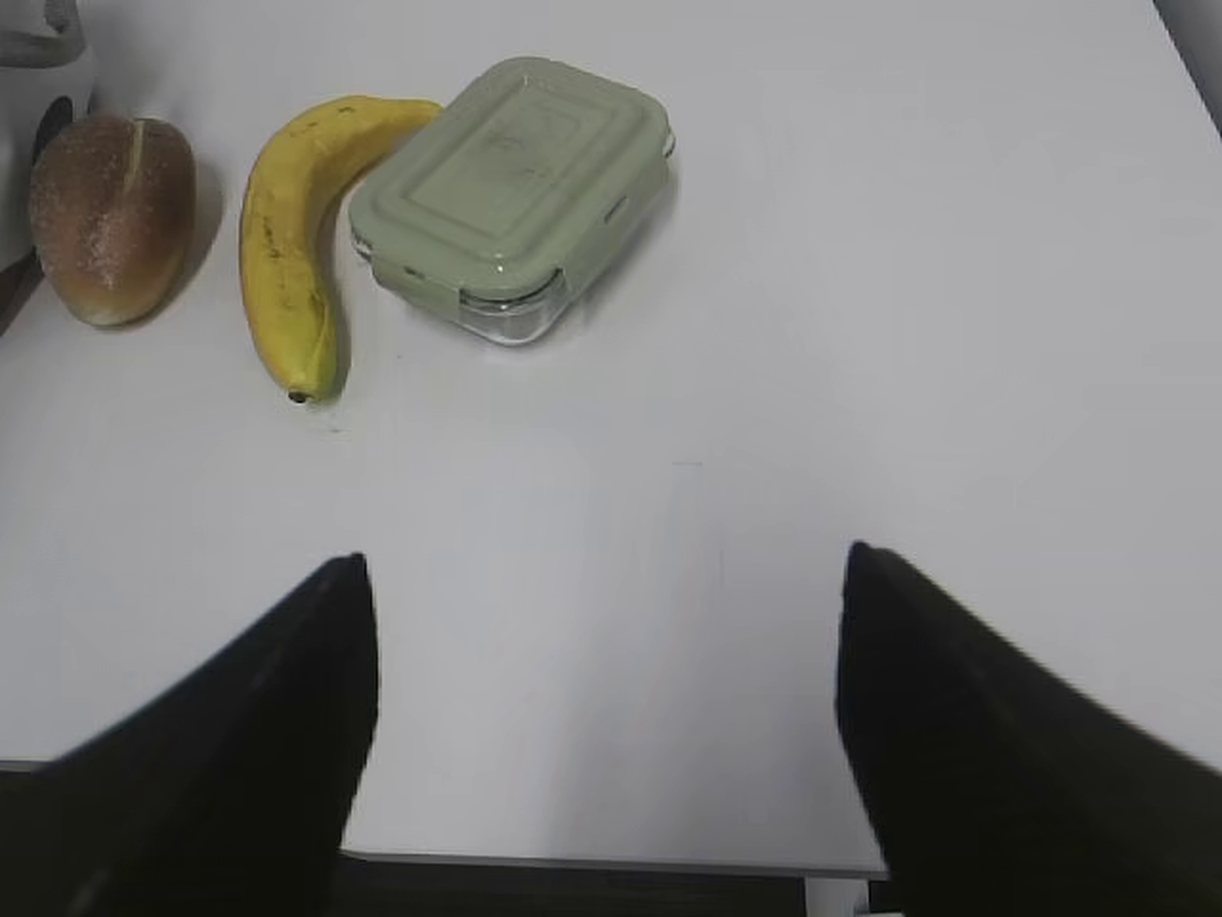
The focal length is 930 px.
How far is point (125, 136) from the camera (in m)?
0.427
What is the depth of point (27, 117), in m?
0.437
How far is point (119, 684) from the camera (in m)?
0.346
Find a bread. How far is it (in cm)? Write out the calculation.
Pixel: (111, 182)
Edges: (112, 115), (112, 325)
Apparent size = 325 - 115 = 210 px
True size ≈ 9.7 cm
Depth = focal length * true size / apparent size = 930 * 9.7 / 210 = 43.0 cm
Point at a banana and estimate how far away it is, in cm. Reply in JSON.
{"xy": [333, 142], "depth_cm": 46.6}
